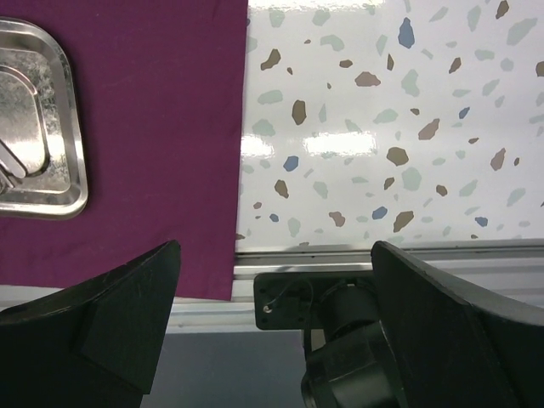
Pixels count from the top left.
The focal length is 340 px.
To get my fingers lined up with the shiny steel tray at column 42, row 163, which way and how far do I move sideways (cm)?
Left 21.0 centimeters

In the approach direction, what's the distance between the fingertips and the shiny steel tray (cm)?
13.8 centimeters

